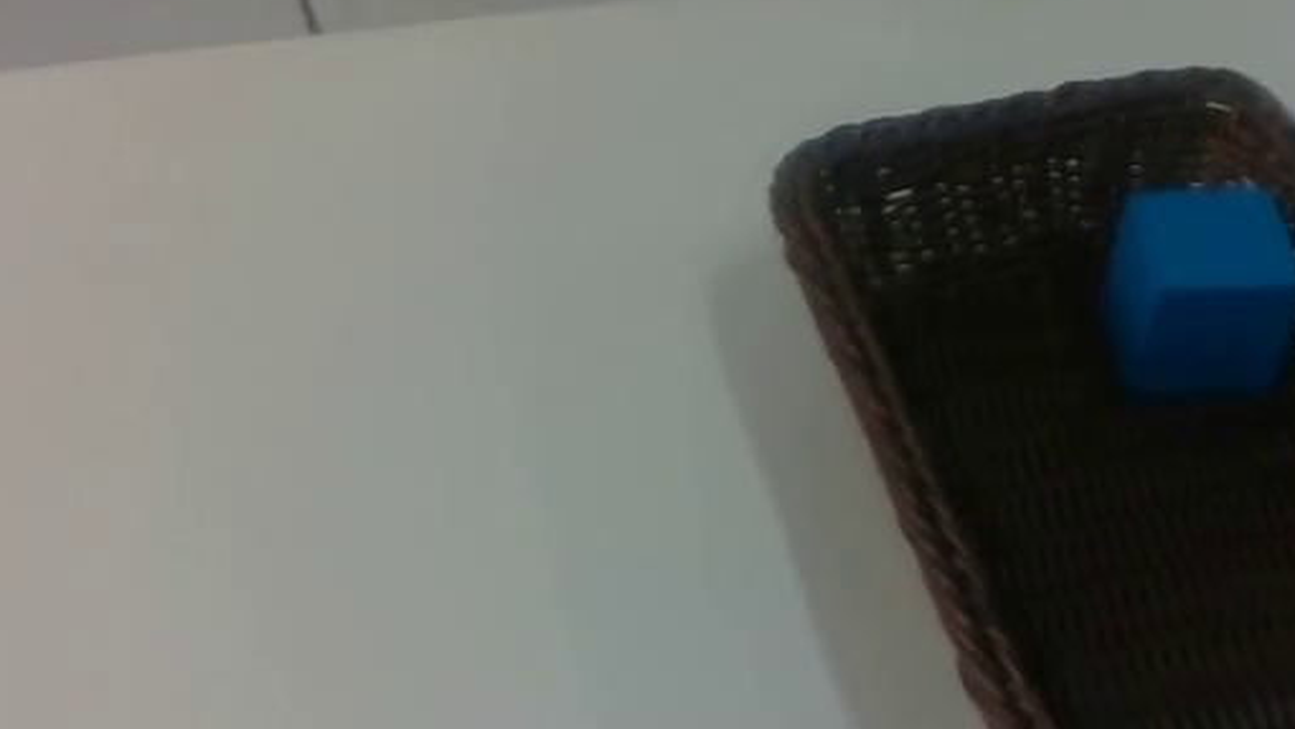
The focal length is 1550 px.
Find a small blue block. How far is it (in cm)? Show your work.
Location: (1202, 285)
Edges: (1204, 189), (1204, 392)
Span in pixels = 392 - 189 = 203 px
Actual span: about 6.8 cm
Depth = focal length * actual span / span in pixels = 1550 * 6.8 / 203 = 51.9 cm
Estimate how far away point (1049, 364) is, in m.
0.555
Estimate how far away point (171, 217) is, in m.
0.635
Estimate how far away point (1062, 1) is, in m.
0.735
